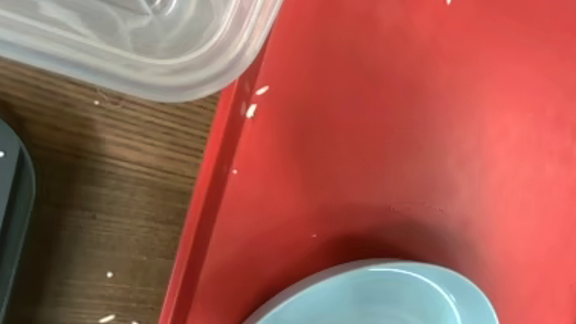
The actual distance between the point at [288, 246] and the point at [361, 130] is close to 6 centimeters.
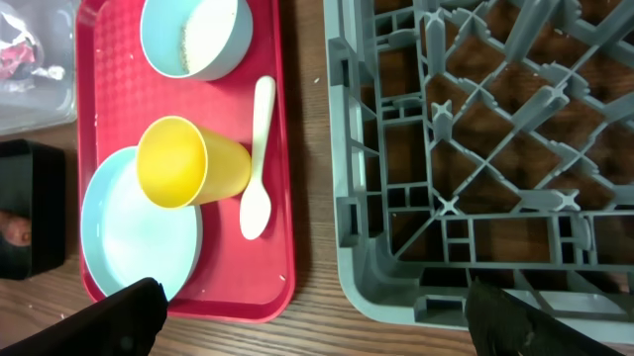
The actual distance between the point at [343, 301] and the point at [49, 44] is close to 51 centimeters.
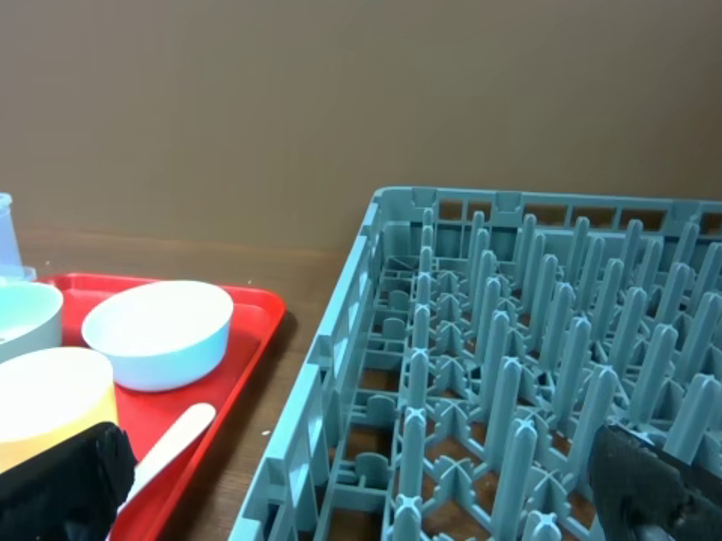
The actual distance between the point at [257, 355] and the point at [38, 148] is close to 50 centimeters.
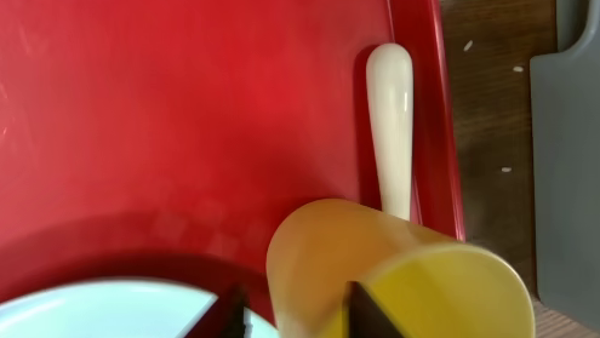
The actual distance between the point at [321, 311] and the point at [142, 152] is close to 9 centimeters.
